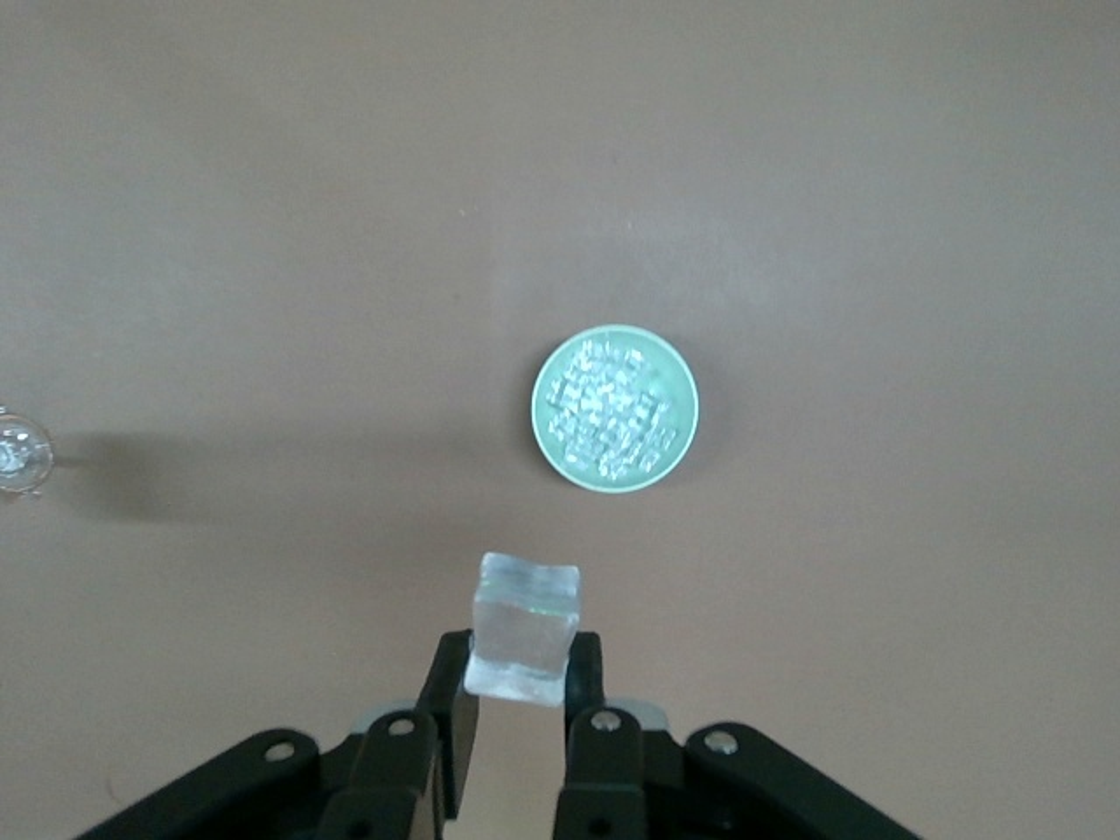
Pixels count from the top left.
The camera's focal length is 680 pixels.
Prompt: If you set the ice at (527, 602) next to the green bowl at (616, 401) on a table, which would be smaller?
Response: ice

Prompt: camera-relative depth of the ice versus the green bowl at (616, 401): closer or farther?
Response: closer

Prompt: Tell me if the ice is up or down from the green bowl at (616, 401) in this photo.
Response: down

